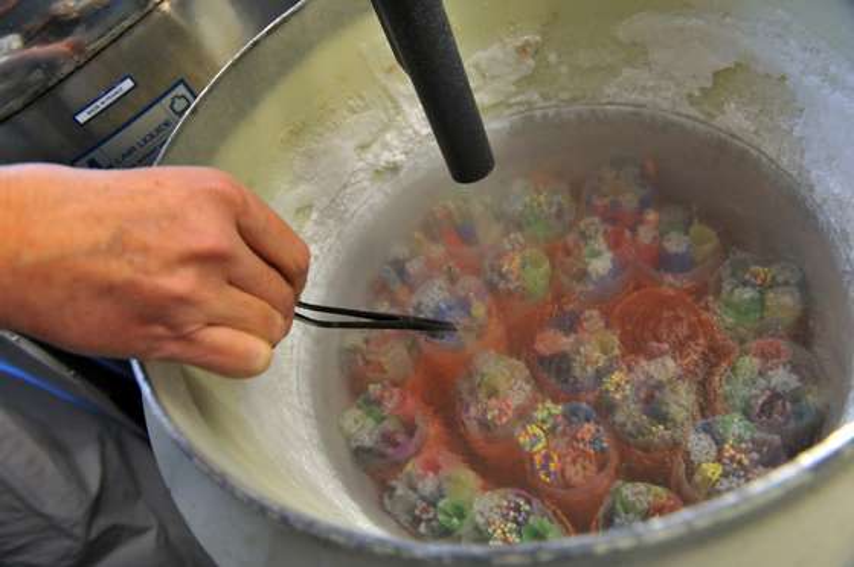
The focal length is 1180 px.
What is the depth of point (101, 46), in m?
0.82
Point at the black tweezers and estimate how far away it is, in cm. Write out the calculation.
Pixel: (371, 320)
Opposite edges: (295, 313), (455, 328)
Size in the image = sqrt((455 - 295)^2 + (328 - 313)^2) = 161 px
Real size ≈ 11.0 cm
Distance from the camera = focal length * real size / size in the image = 1180 * 11.0 / 161 = 80.6 cm
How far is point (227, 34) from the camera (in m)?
0.89
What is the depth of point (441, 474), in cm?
84.4
